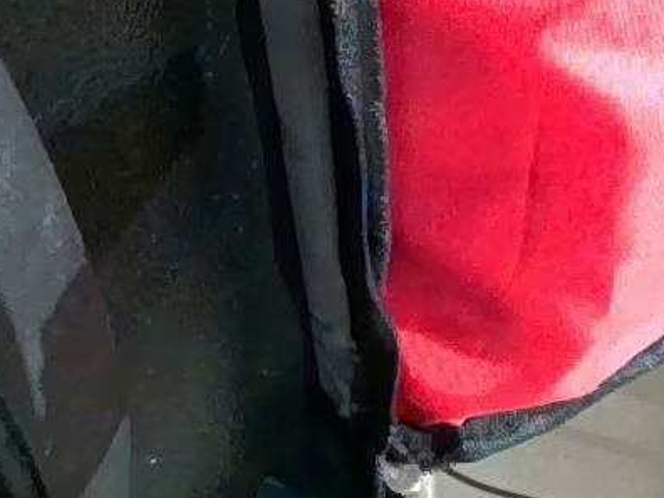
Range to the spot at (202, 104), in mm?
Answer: approx. 169 millimetres
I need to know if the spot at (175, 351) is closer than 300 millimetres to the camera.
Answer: yes
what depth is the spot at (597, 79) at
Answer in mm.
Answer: approx. 201 millimetres
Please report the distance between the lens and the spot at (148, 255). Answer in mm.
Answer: approx. 169 millimetres
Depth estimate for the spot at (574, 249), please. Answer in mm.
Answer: approx. 229 millimetres
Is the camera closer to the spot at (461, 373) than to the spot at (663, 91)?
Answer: no
